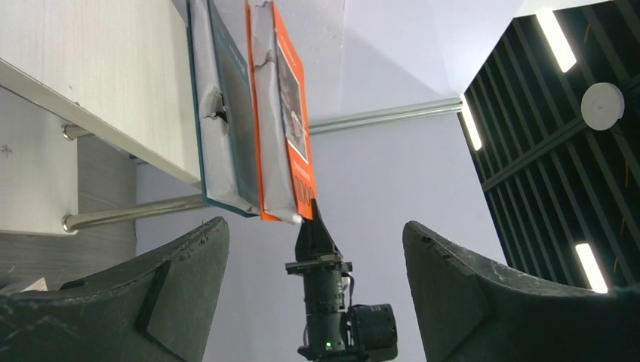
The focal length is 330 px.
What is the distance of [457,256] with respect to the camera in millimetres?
94

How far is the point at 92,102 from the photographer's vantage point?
191 millimetres

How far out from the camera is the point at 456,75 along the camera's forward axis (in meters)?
0.792

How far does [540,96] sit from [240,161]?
2.142 meters

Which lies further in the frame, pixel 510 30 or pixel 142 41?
pixel 510 30

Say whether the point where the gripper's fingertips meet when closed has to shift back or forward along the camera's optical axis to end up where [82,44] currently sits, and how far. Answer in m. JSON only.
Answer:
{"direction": "forward", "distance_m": 0.042}

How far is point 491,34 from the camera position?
66.6 centimetres

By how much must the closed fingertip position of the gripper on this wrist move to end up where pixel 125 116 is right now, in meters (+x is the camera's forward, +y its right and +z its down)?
(0.075, -0.132, -0.064)

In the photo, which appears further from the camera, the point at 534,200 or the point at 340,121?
the point at 534,200

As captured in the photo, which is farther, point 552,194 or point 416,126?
point 552,194

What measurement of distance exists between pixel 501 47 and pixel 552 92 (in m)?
0.535

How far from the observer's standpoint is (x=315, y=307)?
0.443 metres

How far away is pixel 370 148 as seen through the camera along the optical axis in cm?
89.8

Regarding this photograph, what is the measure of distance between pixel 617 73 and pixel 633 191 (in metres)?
0.544

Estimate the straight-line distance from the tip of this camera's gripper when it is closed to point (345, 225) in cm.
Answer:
70.1

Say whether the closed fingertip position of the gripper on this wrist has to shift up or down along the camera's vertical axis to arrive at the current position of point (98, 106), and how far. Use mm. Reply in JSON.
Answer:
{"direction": "up", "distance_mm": 64}

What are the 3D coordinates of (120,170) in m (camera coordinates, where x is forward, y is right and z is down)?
(0.808, -0.497, -0.030)

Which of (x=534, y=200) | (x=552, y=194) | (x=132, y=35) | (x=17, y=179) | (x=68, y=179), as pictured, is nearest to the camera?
(x=132, y=35)

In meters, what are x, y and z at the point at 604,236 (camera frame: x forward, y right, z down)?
(1.676, 1.483, 0.278)

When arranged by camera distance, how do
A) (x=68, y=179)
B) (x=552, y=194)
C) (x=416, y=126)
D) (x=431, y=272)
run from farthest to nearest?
(x=552, y=194) > (x=416, y=126) > (x=68, y=179) > (x=431, y=272)

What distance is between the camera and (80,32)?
0.626ft

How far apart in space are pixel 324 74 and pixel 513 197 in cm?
209.9

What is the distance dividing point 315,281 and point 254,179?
162 millimetres

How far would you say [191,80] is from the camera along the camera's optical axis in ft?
1.223

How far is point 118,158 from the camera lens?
0.807m

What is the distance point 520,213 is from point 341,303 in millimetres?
2259

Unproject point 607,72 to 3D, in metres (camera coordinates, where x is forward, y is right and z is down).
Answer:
(1.489, 1.326, -0.509)
